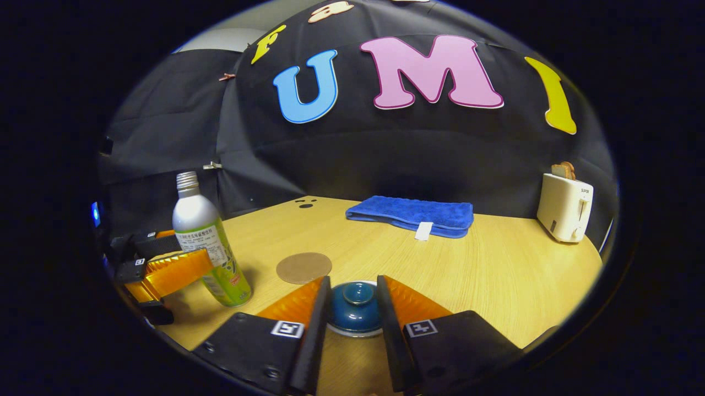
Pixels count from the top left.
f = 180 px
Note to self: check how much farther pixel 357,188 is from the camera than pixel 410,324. About 20.8 in
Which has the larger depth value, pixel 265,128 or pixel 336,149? Pixel 265,128
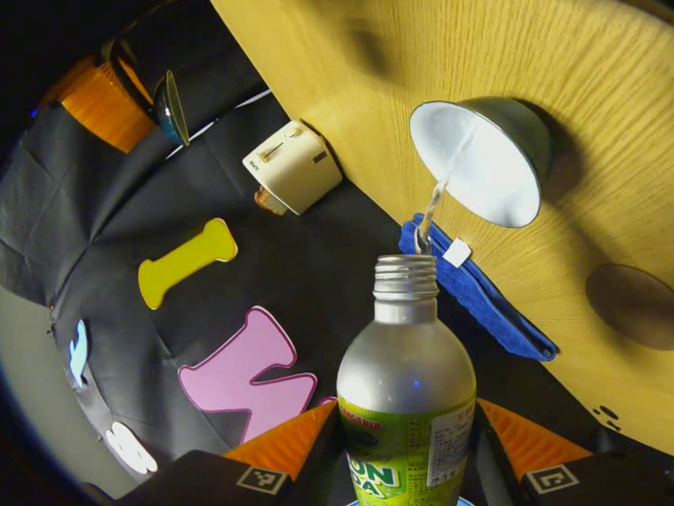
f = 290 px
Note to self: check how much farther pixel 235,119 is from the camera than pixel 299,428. About 16.1 in
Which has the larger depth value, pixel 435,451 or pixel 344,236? Pixel 344,236
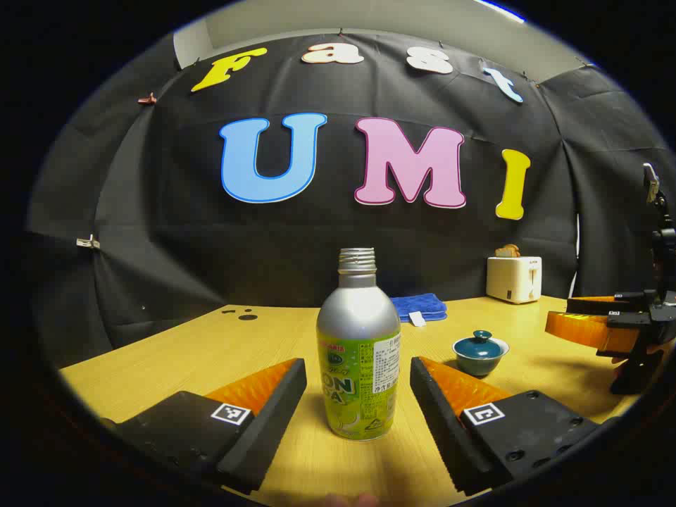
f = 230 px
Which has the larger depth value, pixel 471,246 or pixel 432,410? Pixel 471,246
